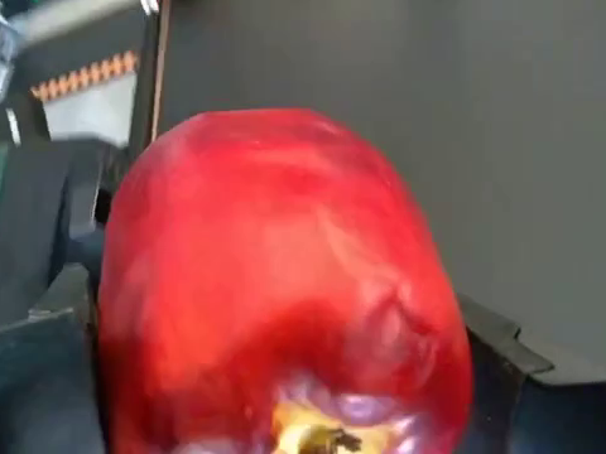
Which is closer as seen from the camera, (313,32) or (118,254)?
(118,254)

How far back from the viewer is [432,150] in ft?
1.04

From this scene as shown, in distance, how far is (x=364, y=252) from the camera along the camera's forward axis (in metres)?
0.08

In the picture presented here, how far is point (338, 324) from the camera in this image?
0.238 feet

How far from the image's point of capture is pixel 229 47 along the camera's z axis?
0.43 metres

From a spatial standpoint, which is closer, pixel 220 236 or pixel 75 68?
pixel 220 236

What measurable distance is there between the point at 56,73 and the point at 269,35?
1.81m

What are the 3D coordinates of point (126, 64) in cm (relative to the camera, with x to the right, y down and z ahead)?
(-72.4, -66.7, 163.5)

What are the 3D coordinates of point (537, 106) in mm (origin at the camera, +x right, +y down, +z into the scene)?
(167, -86, 306)

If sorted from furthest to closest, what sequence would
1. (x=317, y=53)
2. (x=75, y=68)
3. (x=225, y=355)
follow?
(x=75, y=68), (x=317, y=53), (x=225, y=355)

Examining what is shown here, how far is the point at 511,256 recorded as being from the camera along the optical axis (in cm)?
27.0

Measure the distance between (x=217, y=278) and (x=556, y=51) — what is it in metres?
0.35

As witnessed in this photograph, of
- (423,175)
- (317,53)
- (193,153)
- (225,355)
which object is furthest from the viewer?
(317,53)

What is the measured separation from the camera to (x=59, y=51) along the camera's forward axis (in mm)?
1846

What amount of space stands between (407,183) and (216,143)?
24.0 cm

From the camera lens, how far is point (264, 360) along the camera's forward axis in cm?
7.1

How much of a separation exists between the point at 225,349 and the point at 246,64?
39.4cm

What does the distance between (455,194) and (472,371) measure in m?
0.23

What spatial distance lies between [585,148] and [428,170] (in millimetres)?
98

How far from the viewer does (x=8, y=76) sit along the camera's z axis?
6.244ft

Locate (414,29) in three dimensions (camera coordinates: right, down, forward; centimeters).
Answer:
(9.7, -17.3, 36.8)

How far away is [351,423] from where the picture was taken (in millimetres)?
73
